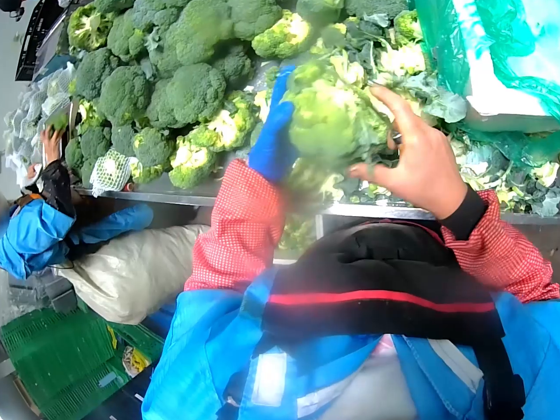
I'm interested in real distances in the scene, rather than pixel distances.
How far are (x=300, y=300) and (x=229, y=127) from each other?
0.39 m

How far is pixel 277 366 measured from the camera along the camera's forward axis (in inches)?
6.90

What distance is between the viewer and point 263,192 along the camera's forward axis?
346 mm

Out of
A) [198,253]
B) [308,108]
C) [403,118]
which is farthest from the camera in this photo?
[198,253]

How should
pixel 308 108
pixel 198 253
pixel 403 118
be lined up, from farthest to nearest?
pixel 198 253 > pixel 308 108 > pixel 403 118

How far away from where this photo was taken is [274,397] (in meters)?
0.15

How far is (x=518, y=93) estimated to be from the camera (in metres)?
0.18

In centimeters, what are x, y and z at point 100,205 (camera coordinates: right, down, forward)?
(-77.1, -1.2, 95.8)

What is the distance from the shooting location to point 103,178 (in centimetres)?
68.8

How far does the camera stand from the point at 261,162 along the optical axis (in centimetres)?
34.4

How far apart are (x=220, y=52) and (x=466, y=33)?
42.3cm

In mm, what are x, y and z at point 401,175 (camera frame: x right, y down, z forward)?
(121, -34, 248)

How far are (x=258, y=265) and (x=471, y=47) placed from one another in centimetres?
39.5

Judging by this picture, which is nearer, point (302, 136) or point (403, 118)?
point (403, 118)

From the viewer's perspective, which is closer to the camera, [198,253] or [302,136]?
[302,136]

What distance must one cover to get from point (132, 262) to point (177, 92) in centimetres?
93.7

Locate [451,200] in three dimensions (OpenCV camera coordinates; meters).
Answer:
(0.178, -0.009, 0.239)

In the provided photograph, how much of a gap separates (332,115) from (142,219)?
3.818 ft

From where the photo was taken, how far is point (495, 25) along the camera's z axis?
7.21 inches

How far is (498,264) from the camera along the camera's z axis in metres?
0.21

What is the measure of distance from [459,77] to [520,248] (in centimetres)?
21.4

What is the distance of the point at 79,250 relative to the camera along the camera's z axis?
0.96m

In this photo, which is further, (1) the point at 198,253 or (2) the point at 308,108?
(1) the point at 198,253
